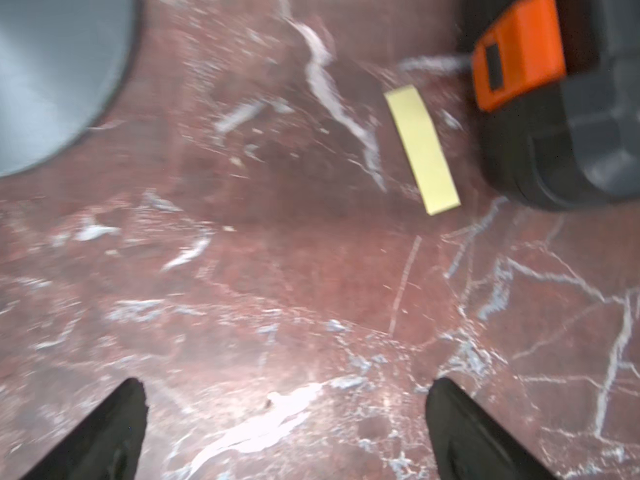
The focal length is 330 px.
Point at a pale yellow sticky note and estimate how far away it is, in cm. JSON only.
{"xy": [408, 108], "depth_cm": 20.8}
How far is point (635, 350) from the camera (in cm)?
20.2
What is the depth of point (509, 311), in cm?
20.3
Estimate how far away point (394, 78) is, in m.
0.210
